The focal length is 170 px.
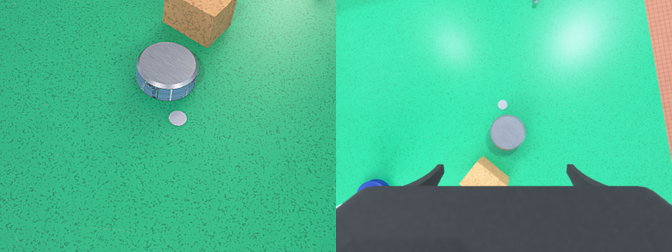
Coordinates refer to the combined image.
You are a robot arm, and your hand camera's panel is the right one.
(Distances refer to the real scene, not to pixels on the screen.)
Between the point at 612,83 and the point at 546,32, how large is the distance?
0.20m

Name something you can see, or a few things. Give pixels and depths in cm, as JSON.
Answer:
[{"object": "can", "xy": [507, 132], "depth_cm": 39.5}, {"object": "coin", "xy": [502, 104], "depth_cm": 42.7}, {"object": "box", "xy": [485, 175], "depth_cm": 37.2}]

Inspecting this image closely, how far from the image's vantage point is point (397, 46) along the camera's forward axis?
0.45 metres

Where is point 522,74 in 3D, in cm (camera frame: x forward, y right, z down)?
(42.4, 4.5, -13.0)

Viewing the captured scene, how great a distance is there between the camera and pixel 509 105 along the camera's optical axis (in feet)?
1.41

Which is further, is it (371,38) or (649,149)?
(371,38)

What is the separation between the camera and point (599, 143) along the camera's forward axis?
41.3 centimetres

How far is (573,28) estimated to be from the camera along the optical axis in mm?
412

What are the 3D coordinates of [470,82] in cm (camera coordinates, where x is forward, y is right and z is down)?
(43.5, -8.7, -11.1)

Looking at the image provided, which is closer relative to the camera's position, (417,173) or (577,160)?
(577,160)

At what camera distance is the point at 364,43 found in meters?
0.46

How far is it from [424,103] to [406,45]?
16.0 centimetres

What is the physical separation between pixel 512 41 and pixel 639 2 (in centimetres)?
31.1

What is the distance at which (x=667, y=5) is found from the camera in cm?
126.3

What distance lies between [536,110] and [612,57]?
21.8 cm

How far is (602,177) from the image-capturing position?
414mm

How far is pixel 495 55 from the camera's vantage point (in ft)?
1.41
